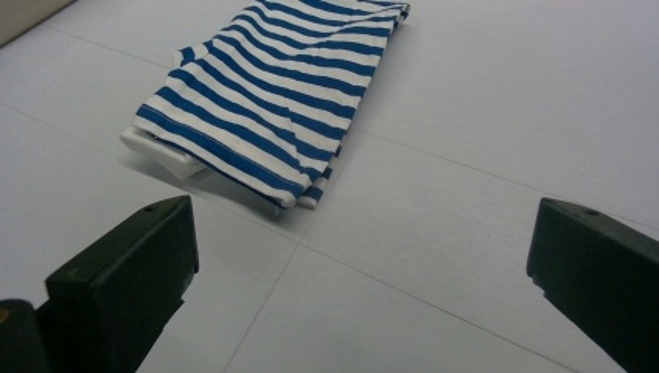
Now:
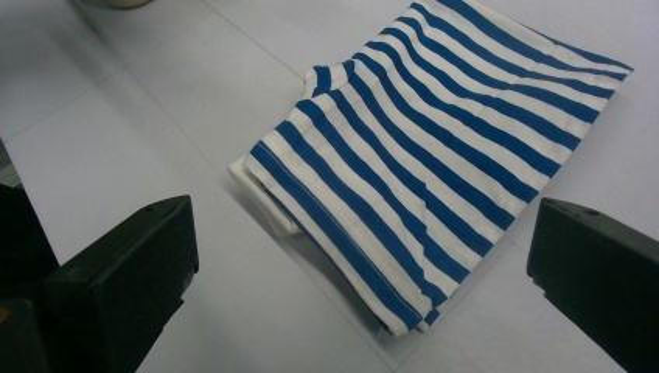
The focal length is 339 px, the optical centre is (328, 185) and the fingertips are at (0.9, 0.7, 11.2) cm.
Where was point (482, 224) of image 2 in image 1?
[335, 120]
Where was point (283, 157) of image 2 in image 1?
[166, 111]
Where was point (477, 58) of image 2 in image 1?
[309, 22]
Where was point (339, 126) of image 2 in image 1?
[209, 83]
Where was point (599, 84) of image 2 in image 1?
[388, 15]
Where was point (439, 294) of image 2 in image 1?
[314, 172]
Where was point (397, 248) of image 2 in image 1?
[274, 149]
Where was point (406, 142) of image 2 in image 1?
[267, 86]
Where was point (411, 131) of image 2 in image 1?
[270, 79]
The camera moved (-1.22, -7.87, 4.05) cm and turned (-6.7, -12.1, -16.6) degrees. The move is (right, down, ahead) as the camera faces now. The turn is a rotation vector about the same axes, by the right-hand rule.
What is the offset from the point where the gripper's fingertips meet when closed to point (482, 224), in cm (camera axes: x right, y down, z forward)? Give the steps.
Match in image 1: (335, 120)
Lens distortion: small
Corrected for the turn = (335, 120) rotated by (6.7, 12.1, 16.6) degrees = (434, 91)
Parallax in y = 91 - 224 = -133 px
Pixels from centre = 91 - 185 = -94 px
Depth = (focal length * move down - pixels from centre * move ahead) / parallax = (339 * (-7.87) - (-94) * 4.05) / (-133) = (-2667.93 - (-380.7)) / (-133) = -2287.23 / (-133) = 17.2 cm
Right of the camera = (x - centre x) * depth / focal length = (482 - 328) * 17.2 / 339 = 7.8 cm
Down from the camera = (y - centre y) * depth / focal length = (224 - 185) * 17.2 / 339 = 2.0 cm
Offset = (right, down, depth) - fingertips = (7.8, 2.0, 17.2) - (0.9, 0.7, 11.2) = (6.9, 1.3, 6.0) cm
If I closed now, would that point be between the fingertips? no
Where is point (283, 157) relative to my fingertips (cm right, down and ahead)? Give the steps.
Match in image 1: (166, 111)
Lens distortion: small
Corrected for the turn = (166, 111) rotated by (6.7, 12.1, 16.6) degrees = (274, 43)
Parallax in y = 43 - 157 = -114 px
Pixels from centre = 43 - 185 = -142 px
Depth = (focal length * move down - pixels from centre * move ahead) / parallax = (339 * (-7.87) - (-142) * 4.05) / (-114) = (-2667.93 - (-575.1)) / (-114) = -2092.83 / (-114) = 18.4 cm
Right of the camera = (x - centre x) * depth / focal length = (283 - 328) * 18.4 / 339 = -2.4 cm
Down from the camera = (y - centre y) * depth / focal length = (157 - 185) * 18.4 / 339 = -1.5 cm
Offset = (right, down, depth) - fingertips = (-2.4, -1.5, 18.4) - (0.9, 0.7, 11.2) = (-3.3, -2.2, 7.2) cm
If I closed now, would that point be between the fingertips? no
